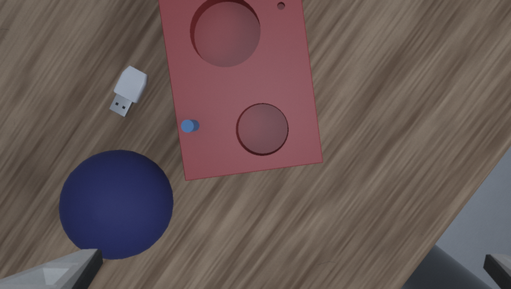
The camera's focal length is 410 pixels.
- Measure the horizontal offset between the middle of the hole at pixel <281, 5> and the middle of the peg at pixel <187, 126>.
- 8.2cm
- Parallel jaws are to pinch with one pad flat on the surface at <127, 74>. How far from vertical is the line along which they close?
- 4°
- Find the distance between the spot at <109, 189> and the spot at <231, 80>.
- 9.0cm
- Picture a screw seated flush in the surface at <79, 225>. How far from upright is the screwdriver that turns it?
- 21°
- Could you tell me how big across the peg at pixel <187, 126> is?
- 0.7cm
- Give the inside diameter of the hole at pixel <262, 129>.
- 3.0cm
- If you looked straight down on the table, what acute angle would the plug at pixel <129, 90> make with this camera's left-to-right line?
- 62°
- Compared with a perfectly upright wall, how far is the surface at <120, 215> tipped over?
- 67°
